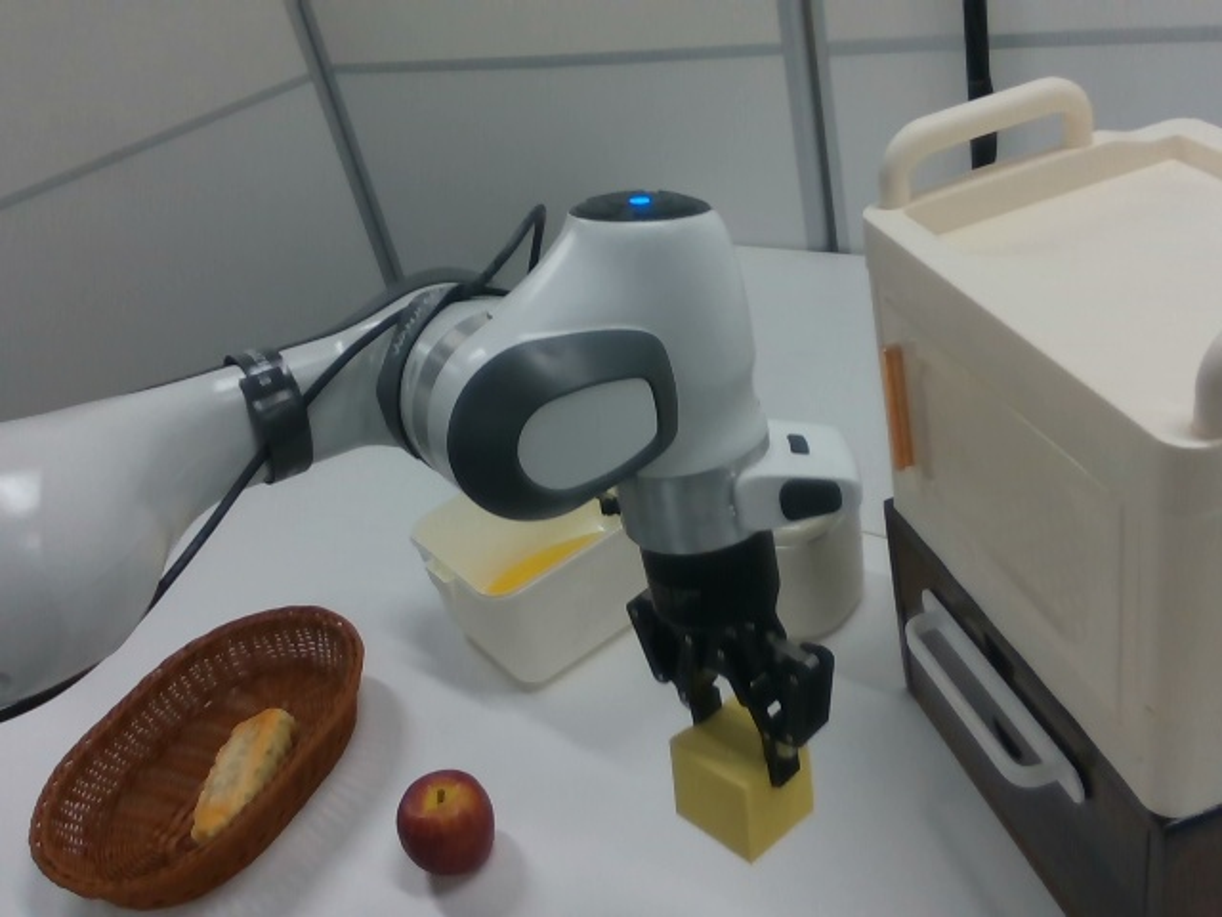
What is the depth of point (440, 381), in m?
0.529
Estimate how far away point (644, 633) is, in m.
0.717
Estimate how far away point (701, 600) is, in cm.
62.3
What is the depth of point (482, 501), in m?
0.531
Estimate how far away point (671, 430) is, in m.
0.554
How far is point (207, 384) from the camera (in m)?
0.558
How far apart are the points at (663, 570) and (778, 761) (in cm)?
15.0
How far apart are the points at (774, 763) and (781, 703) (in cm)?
3.5
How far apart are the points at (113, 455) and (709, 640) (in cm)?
34.4
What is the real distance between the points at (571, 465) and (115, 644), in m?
0.204
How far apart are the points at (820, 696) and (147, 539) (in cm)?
36.3
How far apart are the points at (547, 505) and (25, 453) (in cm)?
21.6
